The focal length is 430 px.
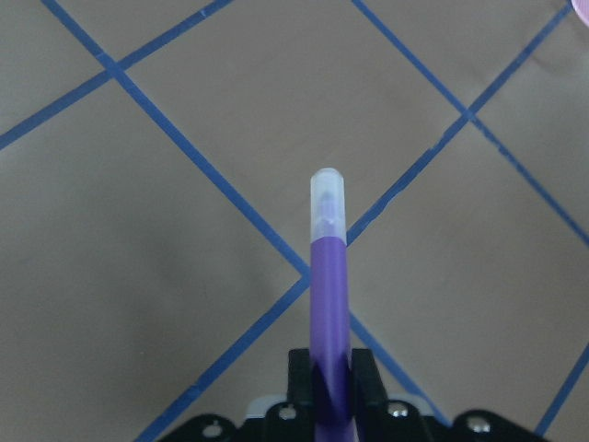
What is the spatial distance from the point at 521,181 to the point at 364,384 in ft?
1.252

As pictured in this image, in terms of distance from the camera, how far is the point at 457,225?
1.322 ft

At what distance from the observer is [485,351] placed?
0.377m

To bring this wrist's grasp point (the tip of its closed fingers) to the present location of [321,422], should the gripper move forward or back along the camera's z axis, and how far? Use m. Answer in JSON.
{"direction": "back", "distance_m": 0.051}

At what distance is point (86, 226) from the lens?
1.054ft

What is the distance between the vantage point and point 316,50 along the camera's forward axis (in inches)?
16.39

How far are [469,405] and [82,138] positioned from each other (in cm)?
38.7

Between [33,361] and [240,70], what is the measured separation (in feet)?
0.934

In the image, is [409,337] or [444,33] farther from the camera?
[444,33]

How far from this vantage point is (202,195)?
350 millimetres

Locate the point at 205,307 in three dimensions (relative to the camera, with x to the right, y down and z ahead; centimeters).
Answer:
(-7.0, 6.5, 32.8)

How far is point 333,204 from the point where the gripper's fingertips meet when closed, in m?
0.070

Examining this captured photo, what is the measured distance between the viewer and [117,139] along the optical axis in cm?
34.5

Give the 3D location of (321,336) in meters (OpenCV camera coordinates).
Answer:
(0.009, 0.041, 0.155)

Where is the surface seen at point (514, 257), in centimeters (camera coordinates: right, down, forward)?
(20.9, 3.3, 41.0)

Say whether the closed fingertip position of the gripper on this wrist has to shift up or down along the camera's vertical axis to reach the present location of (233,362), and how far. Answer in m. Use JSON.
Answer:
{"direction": "down", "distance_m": 0.048}

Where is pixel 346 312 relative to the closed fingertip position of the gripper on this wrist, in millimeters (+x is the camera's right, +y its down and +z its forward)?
(7, -23, 3)

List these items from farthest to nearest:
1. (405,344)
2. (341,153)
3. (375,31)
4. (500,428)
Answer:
1. (375,31)
2. (341,153)
3. (405,344)
4. (500,428)

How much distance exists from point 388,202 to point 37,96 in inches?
12.07

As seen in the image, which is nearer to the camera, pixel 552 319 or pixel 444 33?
pixel 552 319

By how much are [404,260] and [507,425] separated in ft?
0.920

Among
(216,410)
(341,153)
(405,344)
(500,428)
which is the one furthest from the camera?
(341,153)

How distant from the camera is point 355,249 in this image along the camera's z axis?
371 millimetres

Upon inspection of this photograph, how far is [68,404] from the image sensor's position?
28.9 centimetres

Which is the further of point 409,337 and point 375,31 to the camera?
point 375,31

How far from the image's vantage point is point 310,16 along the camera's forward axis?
0.425 m

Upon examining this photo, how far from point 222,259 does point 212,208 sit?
4.3cm
